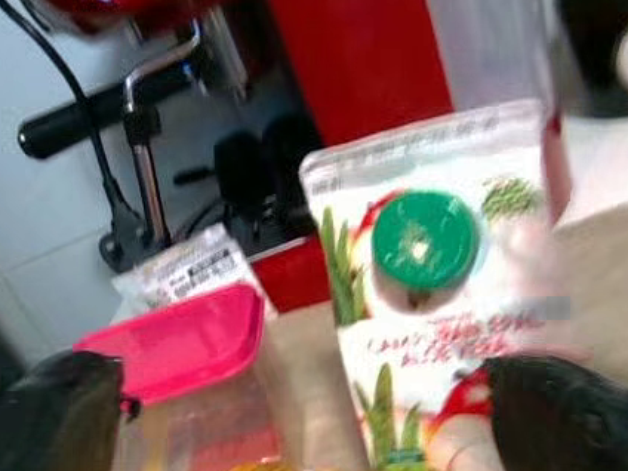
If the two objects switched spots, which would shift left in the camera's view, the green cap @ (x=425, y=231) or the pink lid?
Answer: the green cap
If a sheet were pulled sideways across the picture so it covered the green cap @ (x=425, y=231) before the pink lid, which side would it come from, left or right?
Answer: right
